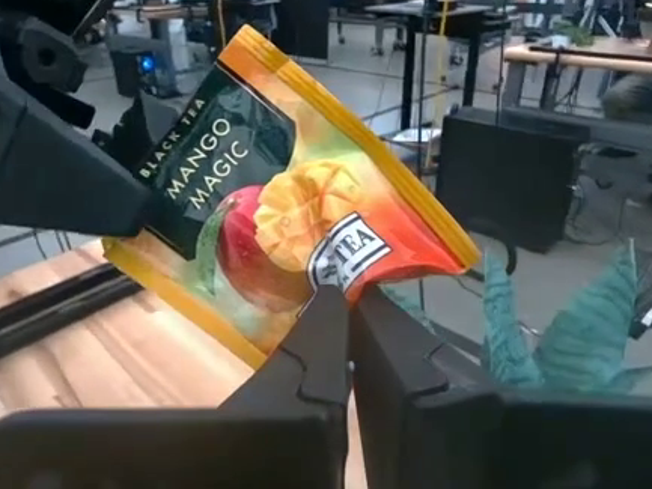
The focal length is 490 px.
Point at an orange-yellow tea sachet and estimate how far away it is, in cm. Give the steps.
Position in the image: (295, 212)
Endpoints: (207, 330), (370, 130)
Size in pixels = √((370 − 207)² + (330 − 130)²) = 258 px
True size ≈ 5.9 cm
Distance = focal length × true size ÷ size in pixels = 490 × 5.9 ÷ 258 = 11.2 cm
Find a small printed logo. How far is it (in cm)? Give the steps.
Position in the image: (353, 249)
Endpoints: (312, 282), (370, 230)
Size in pixels = √((370 − 312)² + (282 − 230)²) = 78 px
True size ≈ 1.7 cm
Distance = focal length × true size ÷ size in pixels = 490 × 1.7 ÷ 78 = 10.7 cm
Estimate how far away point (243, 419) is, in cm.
3.5
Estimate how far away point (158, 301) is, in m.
0.659
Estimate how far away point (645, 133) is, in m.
2.074
